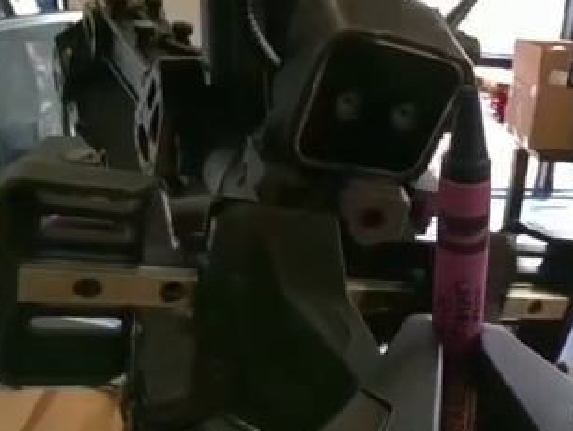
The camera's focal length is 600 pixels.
* **camera depth of the purple crayon seen at <458, 283> (cm):** 8.9
* **the purple crayon seen at <458, 283> → the spot at pixel <427, 335> length (cm):** 1.1
* **the spot at pixel <427, 335> camera range (cm):** 9.4
